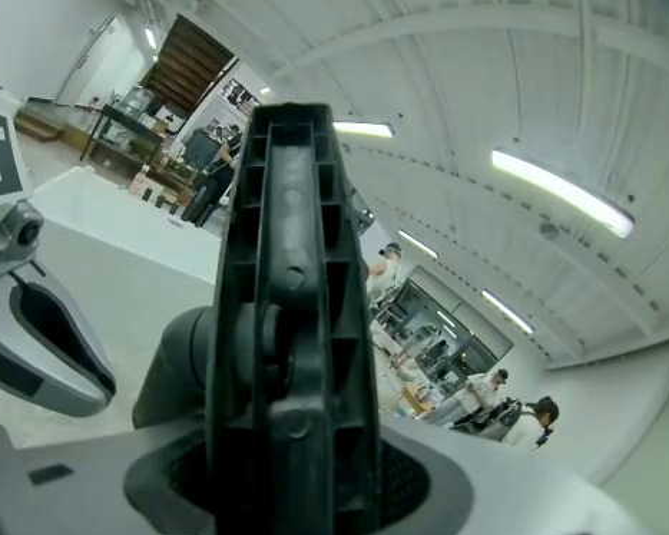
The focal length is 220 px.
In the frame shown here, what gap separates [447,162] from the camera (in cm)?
263.0

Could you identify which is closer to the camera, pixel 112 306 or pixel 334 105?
pixel 112 306

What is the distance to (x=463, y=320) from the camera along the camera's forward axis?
4854 millimetres

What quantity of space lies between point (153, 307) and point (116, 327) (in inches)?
9.09

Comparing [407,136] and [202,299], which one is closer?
[202,299]

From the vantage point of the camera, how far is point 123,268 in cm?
64.3

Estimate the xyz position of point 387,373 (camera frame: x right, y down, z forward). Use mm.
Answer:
(1162, 2170, 4184)

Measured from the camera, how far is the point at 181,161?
278.4 centimetres

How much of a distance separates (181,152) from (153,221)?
266.4 centimetres

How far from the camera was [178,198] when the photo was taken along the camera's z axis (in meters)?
3.08

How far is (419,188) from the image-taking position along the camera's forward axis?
147.08 inches

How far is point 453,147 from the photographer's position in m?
2.31

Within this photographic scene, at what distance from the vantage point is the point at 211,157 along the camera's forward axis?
3.54 metres

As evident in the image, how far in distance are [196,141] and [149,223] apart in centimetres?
338.0

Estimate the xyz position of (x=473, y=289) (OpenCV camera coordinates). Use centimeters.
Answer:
(332.6, 42.3, 484.9)

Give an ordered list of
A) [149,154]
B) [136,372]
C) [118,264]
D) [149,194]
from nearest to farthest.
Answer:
[118,264] → [136,372] → [149,194] → [149,154]

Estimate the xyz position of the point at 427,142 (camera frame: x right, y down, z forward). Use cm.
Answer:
(120.2, -159.2, 259.1)

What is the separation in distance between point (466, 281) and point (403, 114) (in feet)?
13.47

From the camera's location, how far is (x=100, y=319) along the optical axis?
0.63 m

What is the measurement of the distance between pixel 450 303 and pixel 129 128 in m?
7.08

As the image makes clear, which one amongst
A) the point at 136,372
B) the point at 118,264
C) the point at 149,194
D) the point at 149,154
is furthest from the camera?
the point at 149,154

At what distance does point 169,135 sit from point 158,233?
3.99m
